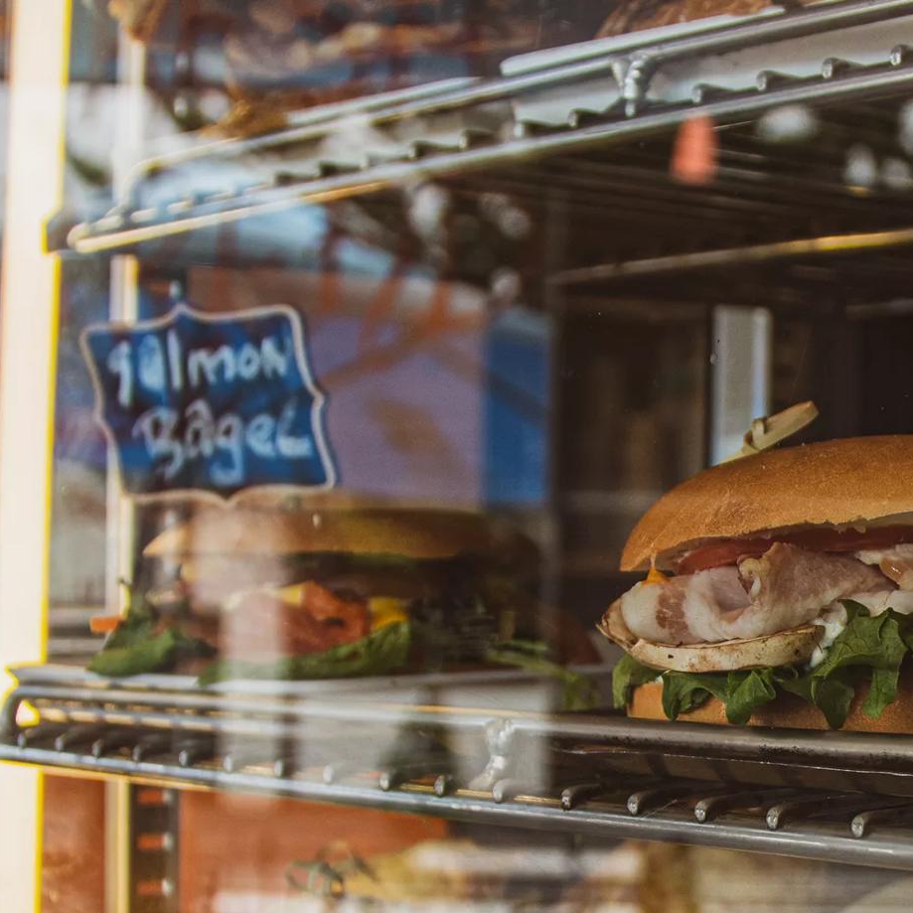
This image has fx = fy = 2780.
Q: What distance separates the bacon slice @ (745, 598) from the camera?
(A) 75 cm
(B) 40 cm
A: (A) 75 cm
